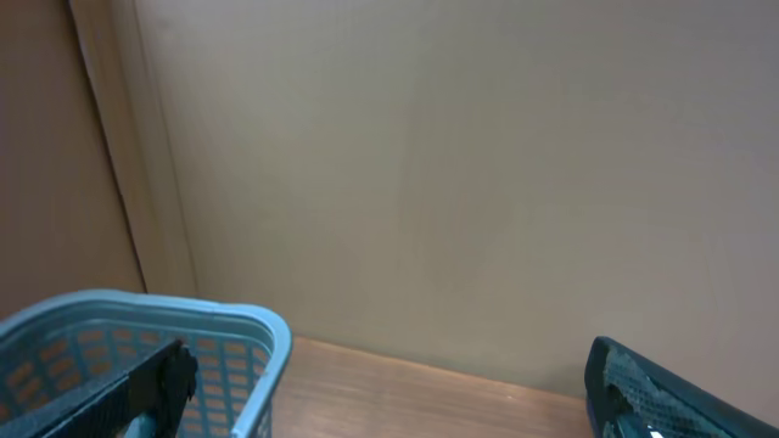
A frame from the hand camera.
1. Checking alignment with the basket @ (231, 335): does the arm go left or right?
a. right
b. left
b
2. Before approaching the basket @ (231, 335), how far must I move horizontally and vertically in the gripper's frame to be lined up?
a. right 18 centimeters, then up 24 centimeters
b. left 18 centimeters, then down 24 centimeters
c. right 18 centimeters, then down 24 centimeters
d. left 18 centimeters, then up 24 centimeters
b
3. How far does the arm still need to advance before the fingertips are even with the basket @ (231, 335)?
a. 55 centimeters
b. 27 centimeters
b
